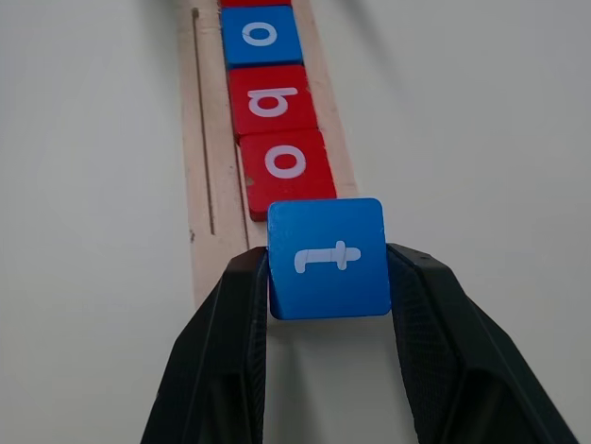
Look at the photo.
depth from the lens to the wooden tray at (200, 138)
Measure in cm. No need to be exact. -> approx. 13 centimeters
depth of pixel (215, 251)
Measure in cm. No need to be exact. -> approx. 12 centimeters
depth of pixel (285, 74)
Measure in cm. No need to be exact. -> approx. 14 centimeters
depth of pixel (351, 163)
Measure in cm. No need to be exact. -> approx. 14 centimeters
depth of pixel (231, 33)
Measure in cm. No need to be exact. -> approx. 14 centimeters
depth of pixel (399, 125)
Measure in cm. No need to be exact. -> approx. 15 centimeters
